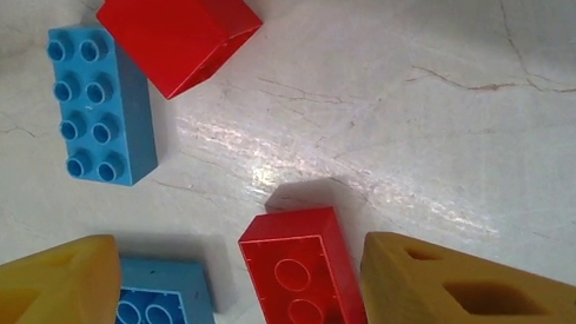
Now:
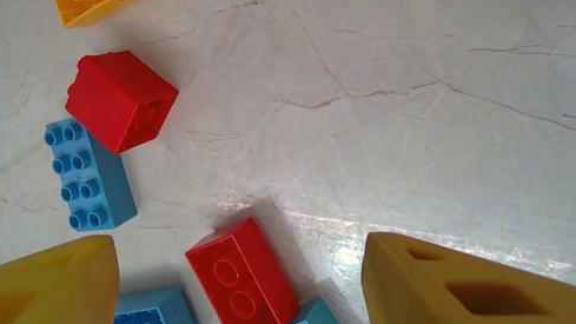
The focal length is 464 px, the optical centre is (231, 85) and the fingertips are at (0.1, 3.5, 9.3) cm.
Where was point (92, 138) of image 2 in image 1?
[127, 66]
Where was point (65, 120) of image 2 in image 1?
[81, 30]
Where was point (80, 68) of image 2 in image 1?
out of view
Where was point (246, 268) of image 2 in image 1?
[325, 275]
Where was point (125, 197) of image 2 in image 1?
[147, 145]
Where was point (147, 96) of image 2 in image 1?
[233, 28]
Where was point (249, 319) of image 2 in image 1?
out of view
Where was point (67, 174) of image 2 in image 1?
[72, 104]
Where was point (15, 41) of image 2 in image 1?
out of view
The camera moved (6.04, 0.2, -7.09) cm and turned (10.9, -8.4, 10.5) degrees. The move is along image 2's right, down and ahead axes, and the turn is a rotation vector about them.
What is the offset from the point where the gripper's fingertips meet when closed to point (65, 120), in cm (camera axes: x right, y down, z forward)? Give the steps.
In image 1: (81, 30)
Lens distortion: small
Without the rotation = (81, 30) rotated by (-10.9, 8.4, -10.5) degrees = (154, 140)
Parallax in x = 154 − 65 = 89 px
Pixels from centre = 154 − 231 = -77 px
Depth = (focal length × move right − pixels from centre × move ahead) ÷ parallax = (464 × 6.04 − (-77) × (-7.09)) ÷ 89 = (2802.56 − 545.93) ÷ 89 = 2256.63 ÷ 89 = 25.4 cm
Right of the camera = (x − centre x) × depth ÷ focal length = (65 − 231) × 25.4 ÷ 464 = -9.1 cm
Down from the camera = (y − centre y) × depth ÷ focal length = (120 − 85) × 25.4 ÷ 464 = 1.9 cm
From the fingertips = (right, down, depth) − fingertips = (-9.1, 1.9, 25.4) − (0.1, 3.5, 9.3) = (-9.2, -1.6, 16.1) cm
Would closing now pinch that exact spot? no
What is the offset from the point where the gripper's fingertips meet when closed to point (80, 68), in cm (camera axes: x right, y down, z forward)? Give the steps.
In image 1: out of view, so can't triangulate
Depth ≈ 22.2 cm
Right of the camera = (x − centre x) × depth ÷ focal length = (80 − 231) × 22.2 ÷ 464 = -7.2 cm
Down from the camera = (y − centre y) × depth ÷ focal length = (68 − 85) × 22.2 ÷ 464 = -0.8 cm
From the fingertips = (right, down, depth) − fingertips = (-7.2, -0.8, 22.2) − (0.1, 3.5, 9.3) = (-7.3, -4.3, 12.9) cm
Would closing now pinch that exact spot? no
